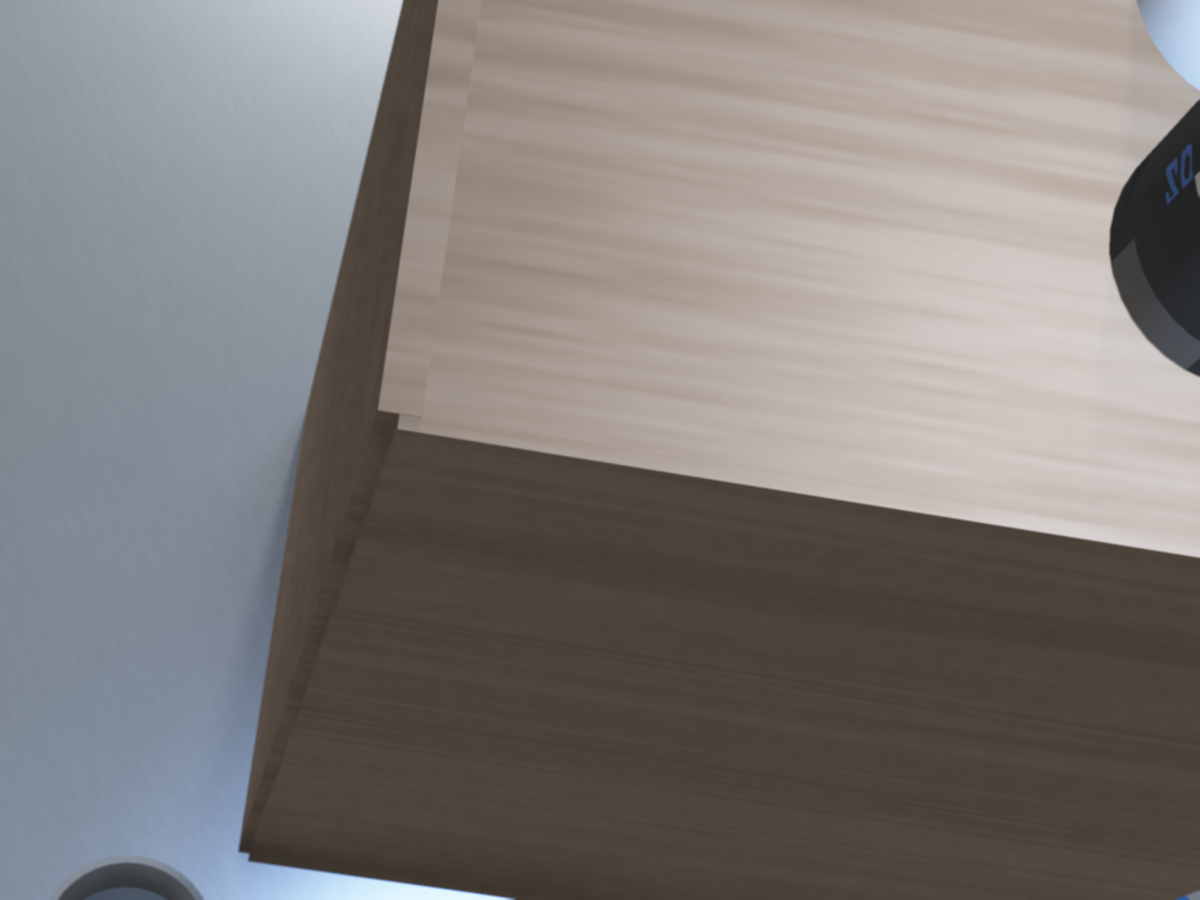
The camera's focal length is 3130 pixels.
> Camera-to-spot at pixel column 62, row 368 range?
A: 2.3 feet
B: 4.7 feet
B
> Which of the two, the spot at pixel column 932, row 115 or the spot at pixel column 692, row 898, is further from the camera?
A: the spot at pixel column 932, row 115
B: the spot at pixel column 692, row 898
B
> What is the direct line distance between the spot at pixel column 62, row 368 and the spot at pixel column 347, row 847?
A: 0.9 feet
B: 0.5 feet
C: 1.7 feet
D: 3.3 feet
A
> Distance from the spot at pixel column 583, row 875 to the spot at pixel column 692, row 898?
0.2 feet
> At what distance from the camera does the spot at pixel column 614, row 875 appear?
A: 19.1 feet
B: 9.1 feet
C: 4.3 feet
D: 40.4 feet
C
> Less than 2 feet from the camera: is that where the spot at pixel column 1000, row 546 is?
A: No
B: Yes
A
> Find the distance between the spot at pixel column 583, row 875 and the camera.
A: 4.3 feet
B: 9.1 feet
A
